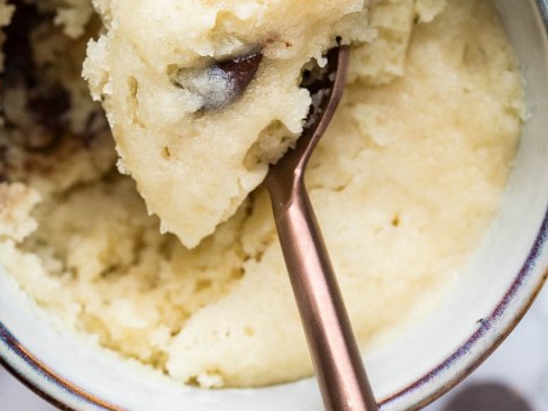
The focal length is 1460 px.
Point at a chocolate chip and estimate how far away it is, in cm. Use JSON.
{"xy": [220, 80], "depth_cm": 20.4}
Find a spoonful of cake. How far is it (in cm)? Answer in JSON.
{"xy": [225, 27], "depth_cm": 20.1}
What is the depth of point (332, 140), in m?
0.22
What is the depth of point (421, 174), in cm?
22.1
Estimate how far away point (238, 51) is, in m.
0.20
